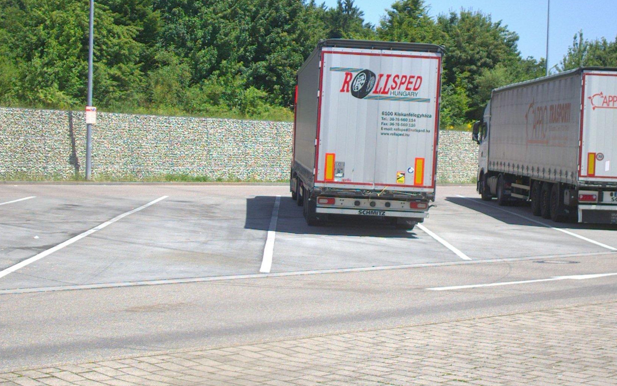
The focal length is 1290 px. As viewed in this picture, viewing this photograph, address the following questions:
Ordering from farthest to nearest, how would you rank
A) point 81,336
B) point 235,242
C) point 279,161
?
point 279,161 → point 235,242 → point 81,336

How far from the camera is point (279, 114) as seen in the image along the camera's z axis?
189 ft

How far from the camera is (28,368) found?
9.42 meters

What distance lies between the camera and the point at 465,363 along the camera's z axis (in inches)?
370

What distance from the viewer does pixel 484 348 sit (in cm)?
1026

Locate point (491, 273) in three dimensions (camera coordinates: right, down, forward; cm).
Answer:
(276, 120, 1952)

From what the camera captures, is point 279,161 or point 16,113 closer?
point 16,113

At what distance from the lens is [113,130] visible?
4937 cm

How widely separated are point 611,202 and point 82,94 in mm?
25631

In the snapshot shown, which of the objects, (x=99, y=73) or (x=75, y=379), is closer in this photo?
(x=75, y=379)

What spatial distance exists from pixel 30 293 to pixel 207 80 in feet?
138

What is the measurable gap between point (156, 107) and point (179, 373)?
148ft

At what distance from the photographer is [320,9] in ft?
208

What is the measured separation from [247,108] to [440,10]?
691 inches

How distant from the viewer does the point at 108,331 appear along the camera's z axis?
11.7m

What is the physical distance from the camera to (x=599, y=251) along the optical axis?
25436 mm

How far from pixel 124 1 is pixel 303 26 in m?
9.76

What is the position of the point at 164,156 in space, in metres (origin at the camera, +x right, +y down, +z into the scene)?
(-5.71, -1.44, 50.99)

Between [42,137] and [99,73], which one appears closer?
[42,137]

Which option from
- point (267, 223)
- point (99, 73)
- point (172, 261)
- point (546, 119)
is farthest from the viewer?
point (99, 73)

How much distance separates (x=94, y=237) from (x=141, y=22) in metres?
32.9

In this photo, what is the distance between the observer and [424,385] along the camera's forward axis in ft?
27.8

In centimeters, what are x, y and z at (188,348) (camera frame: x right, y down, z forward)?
(-100, 128, 1070)
